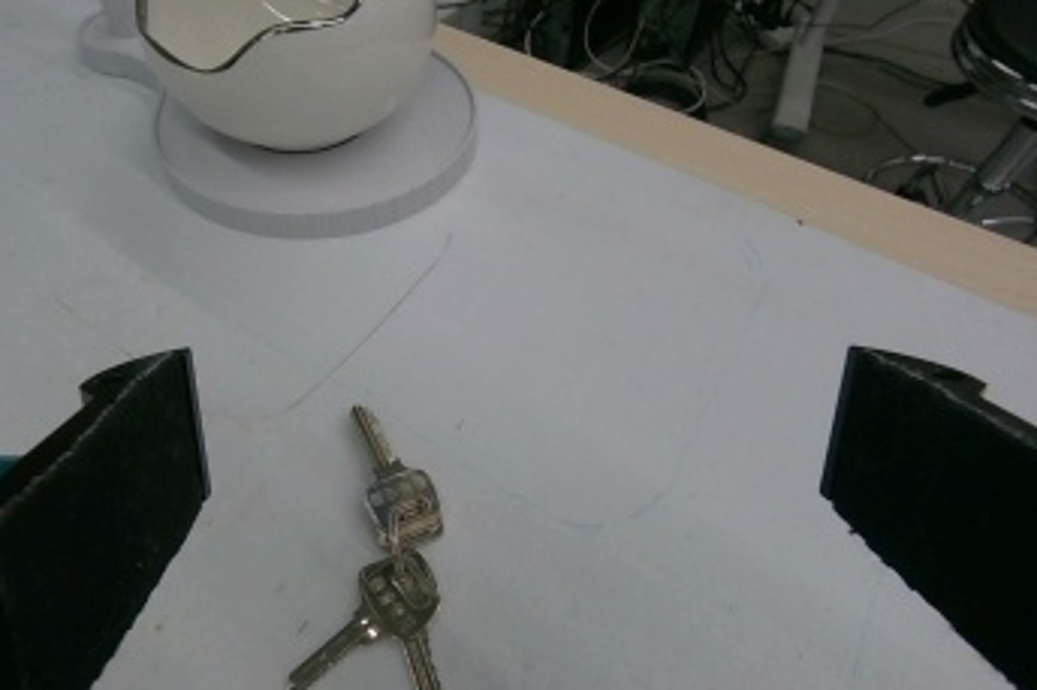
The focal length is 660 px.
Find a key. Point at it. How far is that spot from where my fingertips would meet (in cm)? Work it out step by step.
Where the fingertips would meet: at (494, 384), depth ≈ 11.2 cm
Key: at (402, 501), depth ≈ 22.1 cm
Ahead = object depth − fingertip depth = 22.1 − 11.2 = 10.9 cm
Right of the fingertips ≈ -2.2 cm
Down from the fingertips ≈ 4.6 cm
Total distance = √(ahead² + right² + down²) = √(10.9² + (-2.2)² + 4.6²) = 12.0 cm
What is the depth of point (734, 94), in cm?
153.4
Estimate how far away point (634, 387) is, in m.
0.26
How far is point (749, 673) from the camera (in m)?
0.20
